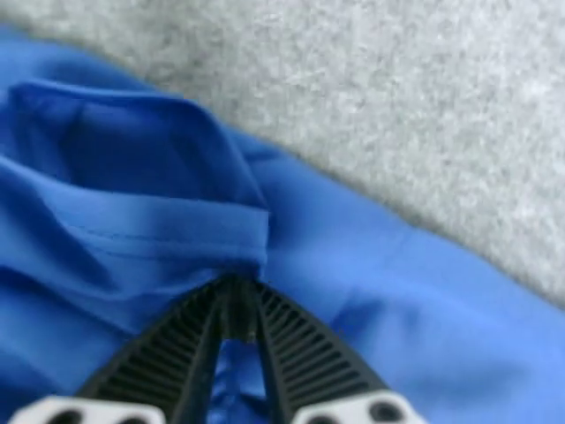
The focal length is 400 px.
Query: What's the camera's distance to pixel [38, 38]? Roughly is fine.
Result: Roughly 16 cm from the viewpoint.
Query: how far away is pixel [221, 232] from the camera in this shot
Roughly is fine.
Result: Approximately 13 cm.
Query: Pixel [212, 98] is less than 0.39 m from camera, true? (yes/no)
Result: Yes.
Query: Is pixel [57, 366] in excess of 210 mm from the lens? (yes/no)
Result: No.
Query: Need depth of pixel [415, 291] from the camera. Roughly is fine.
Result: The camera is 13 cm from pixel [415, 291].
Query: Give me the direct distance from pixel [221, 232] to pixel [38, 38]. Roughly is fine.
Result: Around 12 cm, point to point.
